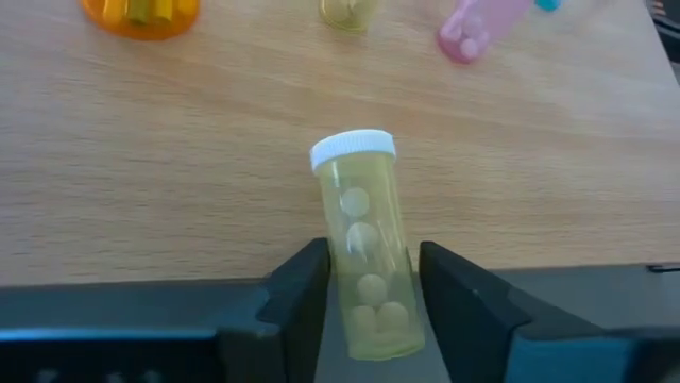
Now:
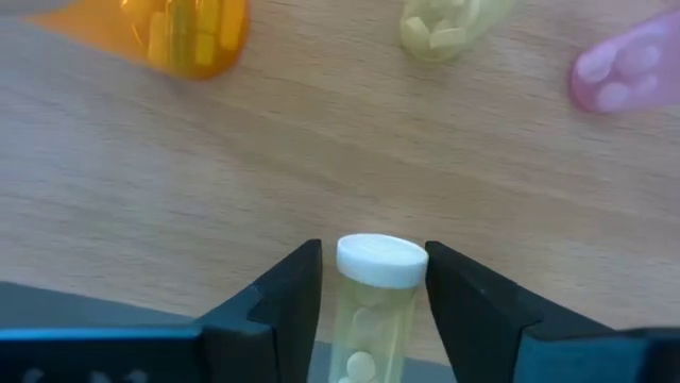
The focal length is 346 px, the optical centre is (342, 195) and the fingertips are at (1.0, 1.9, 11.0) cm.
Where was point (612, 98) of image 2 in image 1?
[470, 48]
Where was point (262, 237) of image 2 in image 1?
[241, 174]
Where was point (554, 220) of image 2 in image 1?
[472, 131]
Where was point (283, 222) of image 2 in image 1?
[258, 157]
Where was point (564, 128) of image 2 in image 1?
[450, 72]
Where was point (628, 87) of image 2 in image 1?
[475, 41]
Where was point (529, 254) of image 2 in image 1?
[464, 160]
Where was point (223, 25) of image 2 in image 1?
out of view
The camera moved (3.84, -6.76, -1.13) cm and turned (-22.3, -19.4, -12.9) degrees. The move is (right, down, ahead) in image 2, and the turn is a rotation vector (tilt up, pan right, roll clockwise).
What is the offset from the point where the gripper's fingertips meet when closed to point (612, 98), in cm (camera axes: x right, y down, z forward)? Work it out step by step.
In image 1: (470, 48)
Lens distortion: small
Corrected for the turn = (470, 48) rotated by (22.3, 19.4, 12.9) degrees = (788, -161)
Shift in y = -161 - 98 = -259 px
Pixels from centre = -161 - 195 = -356 px
Depth = (focal length * move down - pixels from centre * move ahead) / shift = (346 * (-6.76) - (-356) * (-1.13)) / (-259) = (-2338.96 - 402.28) / (-259) = -2741.24 / (-259) = 10.6 cm
Right of the camera = (x - centre x) * depth / focal length = (612 - 342) * 10.6 / 346 = 8.3 cm
Down from the camera = (y - centre y) * depth / focal length = (98 - 195) * 10.6 / 346 = -3.0 cm
Offset = (right, down, depth) - fingertips = (8.3, -3.0, 10.6) - (1.0, 1.9, 11.0) = (7.3, -4.9, -0.4) cm
Between the fingers? no
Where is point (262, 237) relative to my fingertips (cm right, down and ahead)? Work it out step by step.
In image 1: (241, 174)
Lens distortion: small
Corrected for the turn = (241, 174) rotated by (22.3, 19.4, 12.9) degrees = (381, 20)
Shift in y = 20 - 237 = -217 px
Pixels from centre = 20 - 195 = -175 px
Depth = (focal length * move down - pixels from centre * move ahead) / shift = (346 * (-6.76) - (-175) * (-1.13)) / (-217) = (-2338.96 - 197.75) / (-217) = -2536.71 / (-217) = 11.7 cm
Right of the camera = (x - centre x) * depth / focal length = (262 - 342) * 11.7 / 346 = -2.7 cm
Down from the camera = (y - centre y) * depth / focal length = (237 - 195) * 11.7 / 346 = 1.4 cm
Offset = (right, down, depth) - fingertips = (-2.7, 1.4, 11.7) - (1.0, 1.9, 11.0) = (-3.7, -0.5, 0.7) cm
Between the fingers? maybe
